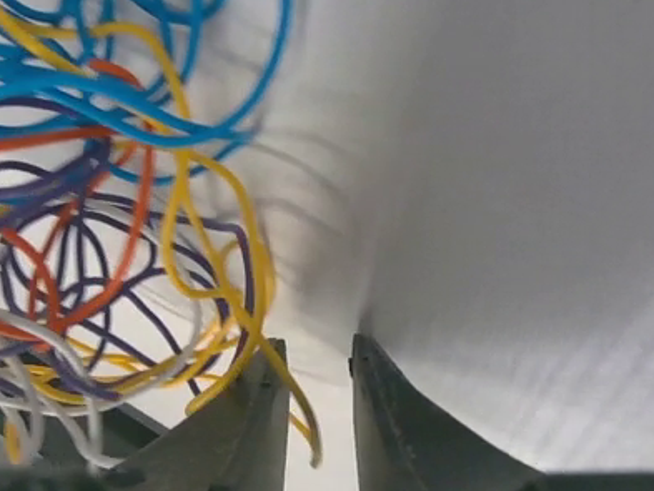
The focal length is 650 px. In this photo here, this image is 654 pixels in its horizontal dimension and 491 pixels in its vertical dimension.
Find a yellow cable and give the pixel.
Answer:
(228, 257)

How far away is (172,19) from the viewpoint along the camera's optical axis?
4.91 inches

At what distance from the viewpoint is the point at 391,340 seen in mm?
157

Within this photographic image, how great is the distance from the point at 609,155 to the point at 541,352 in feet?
0.159

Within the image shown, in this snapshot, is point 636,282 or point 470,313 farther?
point 470,313

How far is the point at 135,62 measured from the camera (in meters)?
0.138

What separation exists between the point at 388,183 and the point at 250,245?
1.50 inches

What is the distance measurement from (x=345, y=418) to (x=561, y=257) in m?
0.093

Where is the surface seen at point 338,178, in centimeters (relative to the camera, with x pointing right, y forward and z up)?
(0.3, 13.4, 1.4)

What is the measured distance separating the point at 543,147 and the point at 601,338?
0.043 metres

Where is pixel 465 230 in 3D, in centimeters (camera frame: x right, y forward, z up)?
(2.7, 12.6, 0.3)

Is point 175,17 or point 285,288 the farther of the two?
point 285,288

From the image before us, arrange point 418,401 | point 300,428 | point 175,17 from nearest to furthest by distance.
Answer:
point 418,401 → point 175,17 → point 300,428

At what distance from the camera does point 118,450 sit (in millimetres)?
284

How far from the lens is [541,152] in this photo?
10.9cm

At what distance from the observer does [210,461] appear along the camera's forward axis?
78mm

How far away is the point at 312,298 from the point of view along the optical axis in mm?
162

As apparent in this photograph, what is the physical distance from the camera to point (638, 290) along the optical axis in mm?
116
